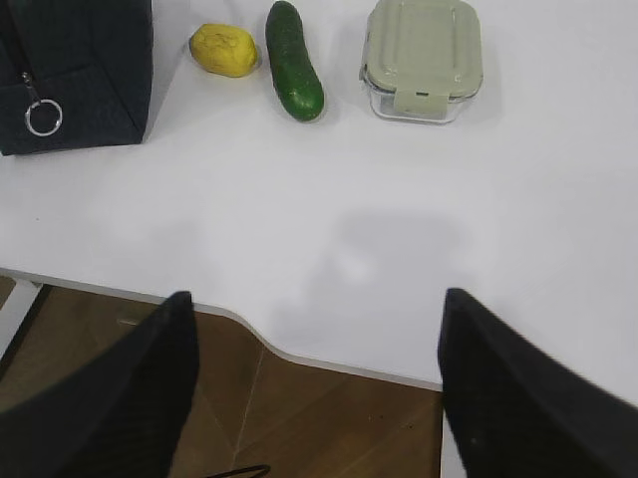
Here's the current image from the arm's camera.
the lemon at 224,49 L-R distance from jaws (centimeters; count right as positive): -8
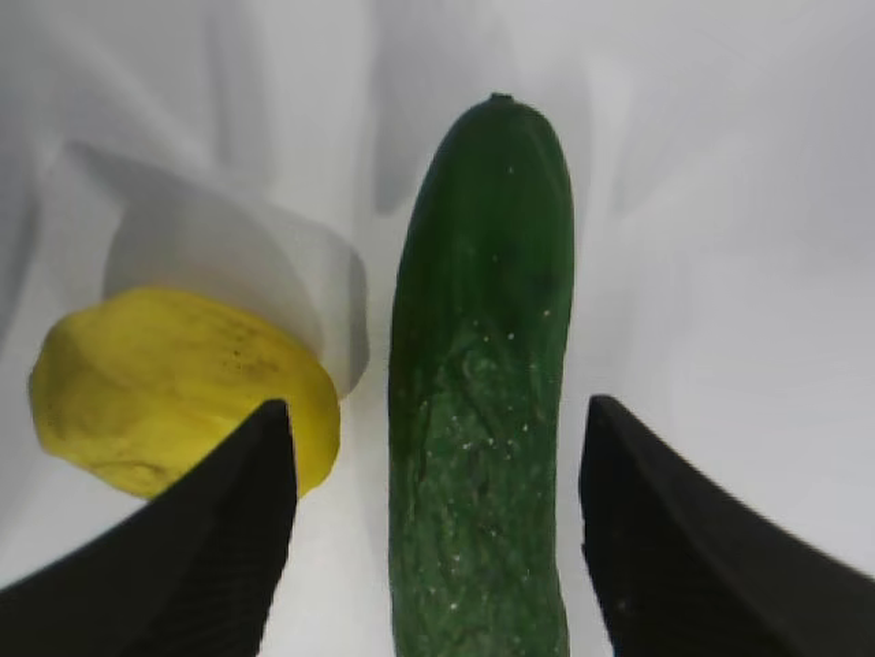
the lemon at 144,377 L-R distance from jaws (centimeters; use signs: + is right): -7
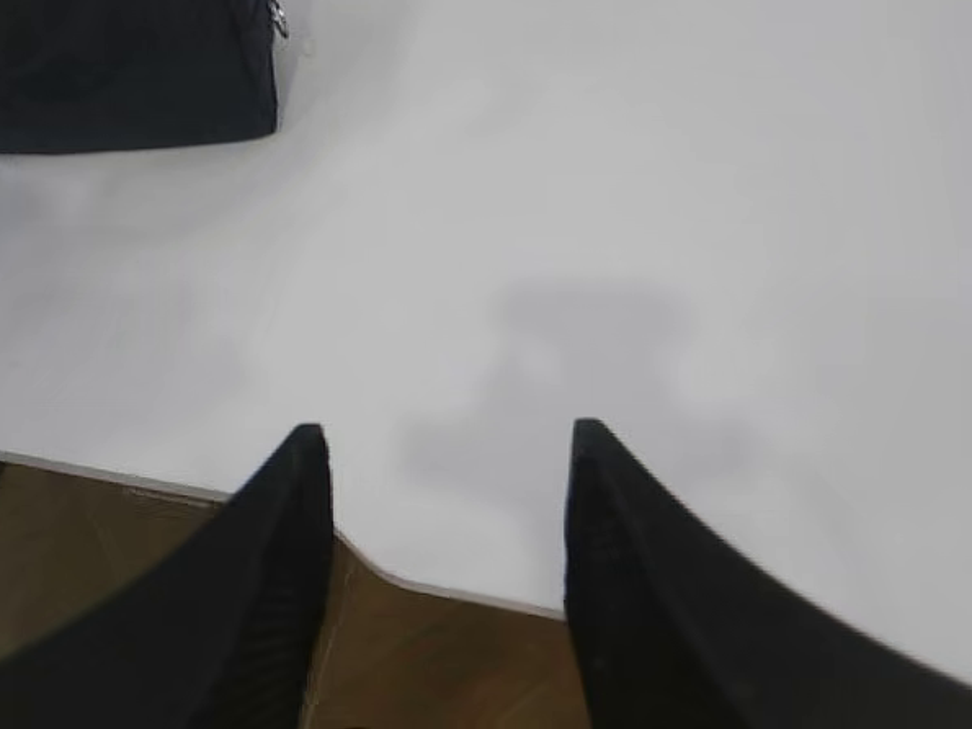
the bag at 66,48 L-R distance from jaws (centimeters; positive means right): -21
